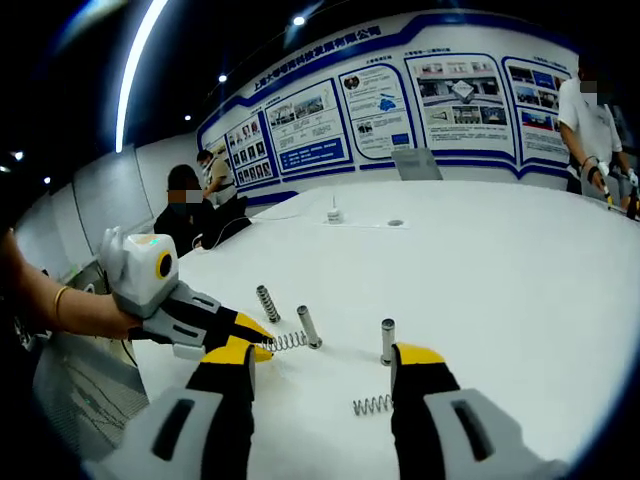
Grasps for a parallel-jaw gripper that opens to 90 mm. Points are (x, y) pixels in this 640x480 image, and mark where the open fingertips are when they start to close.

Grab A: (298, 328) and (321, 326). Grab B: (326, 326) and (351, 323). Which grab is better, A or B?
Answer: A

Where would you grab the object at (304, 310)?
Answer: [[284, 331], [335, 321]]

